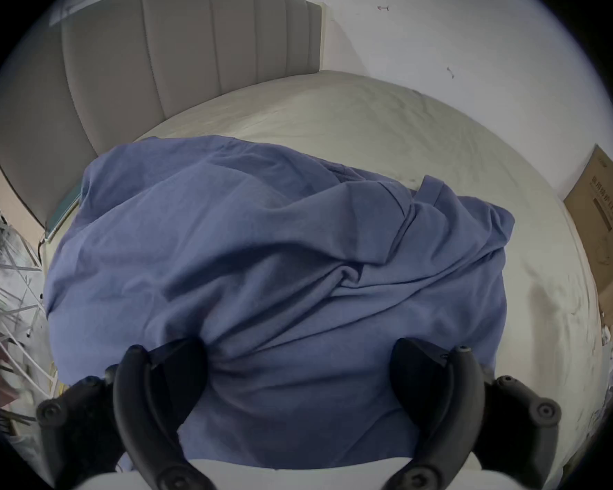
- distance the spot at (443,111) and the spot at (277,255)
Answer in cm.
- approx 71.9 cm
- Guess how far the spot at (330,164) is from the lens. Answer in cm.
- Close to 18.8 cm.
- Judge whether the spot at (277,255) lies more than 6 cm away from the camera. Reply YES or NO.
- YES.
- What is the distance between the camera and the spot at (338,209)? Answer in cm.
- Estimated at 13.5 cm.
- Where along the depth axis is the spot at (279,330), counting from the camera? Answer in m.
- Maybe 0.115 m.
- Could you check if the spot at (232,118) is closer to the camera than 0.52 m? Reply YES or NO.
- YES.
